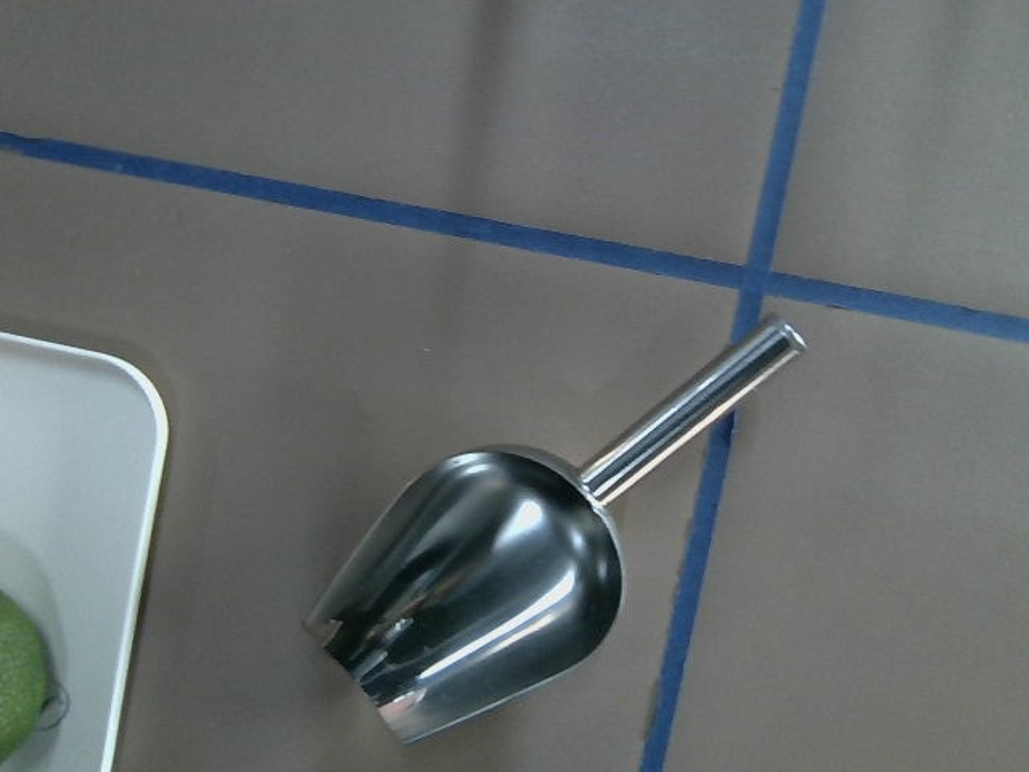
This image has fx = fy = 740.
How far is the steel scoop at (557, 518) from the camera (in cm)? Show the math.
Actual span: about 23.1 cm
Edges: (360, 686), (787, 325)
Apparent span = sqrt((787 - 360)^2 + (686 - 325)^2) = 559 px
Depth = focal length * actual span / apparent span = 740 * 23.1 / 559 = 30.6 cm
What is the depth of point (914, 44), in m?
0.308
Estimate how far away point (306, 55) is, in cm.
32.9
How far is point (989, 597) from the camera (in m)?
0.316
